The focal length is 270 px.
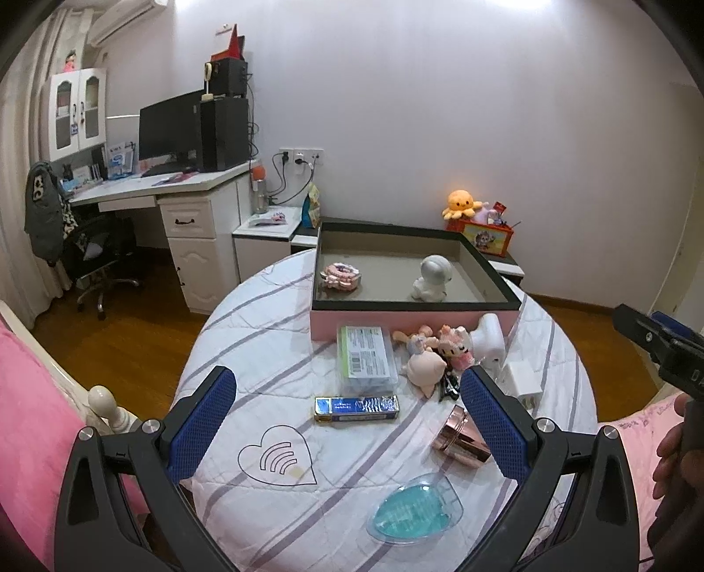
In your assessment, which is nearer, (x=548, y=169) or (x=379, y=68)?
(x=379, y=68)

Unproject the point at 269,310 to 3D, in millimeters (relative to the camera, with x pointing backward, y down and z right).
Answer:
(-358, 29, -103)

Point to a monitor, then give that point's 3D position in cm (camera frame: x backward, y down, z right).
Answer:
(172, 128), at (-110.8, -92.3, -98.9)

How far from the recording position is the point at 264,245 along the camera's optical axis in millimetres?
1239

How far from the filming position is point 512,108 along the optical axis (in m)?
1.012

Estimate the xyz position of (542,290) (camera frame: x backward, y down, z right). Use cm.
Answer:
(-159.8, 0.3, 143.5)

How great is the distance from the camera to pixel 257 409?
0.235m

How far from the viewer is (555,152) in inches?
42.56

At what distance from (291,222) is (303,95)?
2.307ft

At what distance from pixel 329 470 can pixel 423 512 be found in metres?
0.089

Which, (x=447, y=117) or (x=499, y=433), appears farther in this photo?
(x=447, y=117)

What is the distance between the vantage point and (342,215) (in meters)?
1.509

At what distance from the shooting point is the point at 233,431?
0.211 meters

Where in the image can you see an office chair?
(95, 251)

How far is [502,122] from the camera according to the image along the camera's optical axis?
107.4cm

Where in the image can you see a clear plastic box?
(366, 359)

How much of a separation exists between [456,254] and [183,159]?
157.4 cm

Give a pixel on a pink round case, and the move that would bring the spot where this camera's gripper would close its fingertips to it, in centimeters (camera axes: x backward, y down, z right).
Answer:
(341, 276), offset (-25.5, -5.4, -0.5)

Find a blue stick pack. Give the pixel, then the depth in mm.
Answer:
(357,407), 236 mm

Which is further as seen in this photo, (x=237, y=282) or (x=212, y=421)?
(x=237, y=282)

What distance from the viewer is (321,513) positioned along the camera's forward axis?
15.9cm

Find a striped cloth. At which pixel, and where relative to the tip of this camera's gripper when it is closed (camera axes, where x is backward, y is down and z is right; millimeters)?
(273, 348), offset (-174, 33, -84)

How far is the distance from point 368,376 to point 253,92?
1.549 meters
